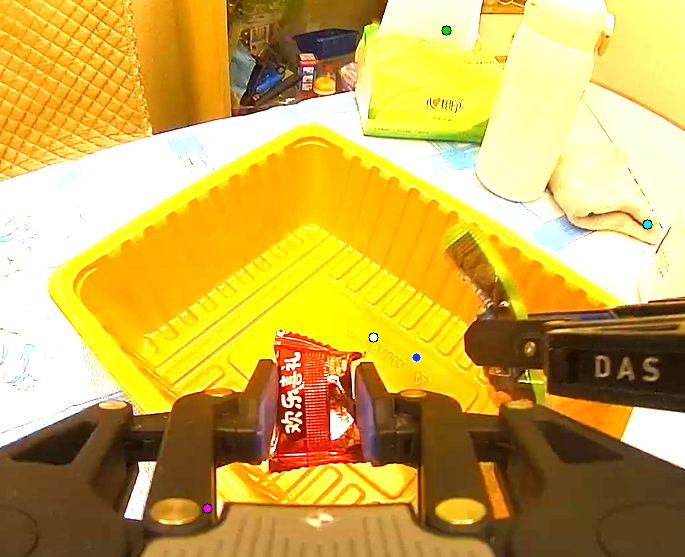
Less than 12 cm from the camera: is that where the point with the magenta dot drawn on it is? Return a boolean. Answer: true
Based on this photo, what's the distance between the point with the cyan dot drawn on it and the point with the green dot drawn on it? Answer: In the real scene, the point with the cyan dot drawn on it and the point with the green dot drawn on it are separated by 25.8 cm, point to point.
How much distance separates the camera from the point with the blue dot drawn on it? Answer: Relative to the camera, the point with the blue dot drawn on it sits at a depth of 30.1 cm.
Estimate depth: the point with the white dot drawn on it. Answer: From where the picture was taken, the point with the white dot drawn on it is about 30.9 cm away.
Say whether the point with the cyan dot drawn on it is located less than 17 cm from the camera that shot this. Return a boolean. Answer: false
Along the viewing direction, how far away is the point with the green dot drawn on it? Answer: In this image, the depth of the point with the green dot drawn on it is roughly 40.2 cm.
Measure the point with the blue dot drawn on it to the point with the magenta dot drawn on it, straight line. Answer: Going straight from the point with the blue dot drawn on it to the point with the magenta dot drawn on it covers 24.8 cm.
